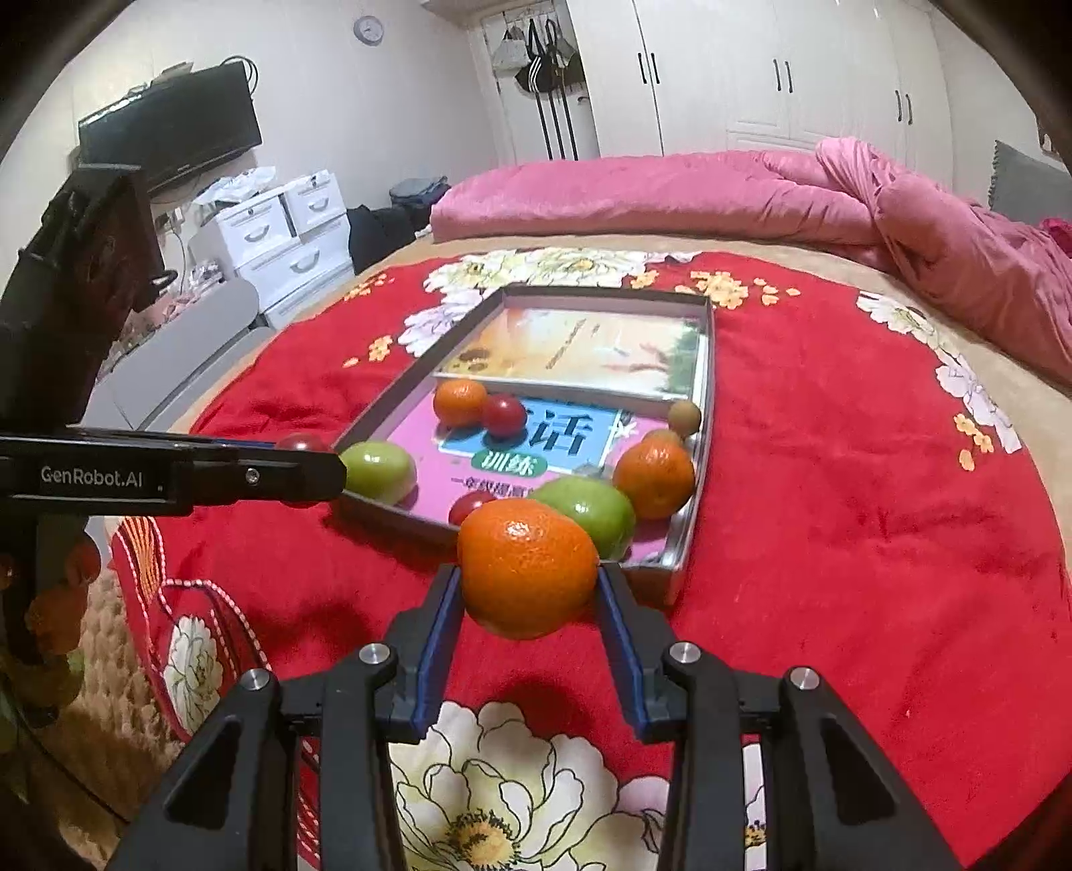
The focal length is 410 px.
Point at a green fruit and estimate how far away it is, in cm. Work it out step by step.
Location: (593, 503)
Edge pixels: (556, 479), (630, 541)
Size in the image = √((630 − 556)² + (541 − 479)²) = 97 px
Physical size ≈ 4.6 cm
Distance from the camera = focal length × physical size ÷ size in the image = 410 × 4.6 ÷ 97 = 19.4 cm
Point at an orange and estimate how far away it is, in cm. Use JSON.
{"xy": [530, 567], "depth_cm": 9.8}
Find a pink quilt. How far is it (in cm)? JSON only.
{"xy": [754, 189], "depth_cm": 52.9}
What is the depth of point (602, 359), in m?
0.316
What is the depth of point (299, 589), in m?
0.214
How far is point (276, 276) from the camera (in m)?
1.143
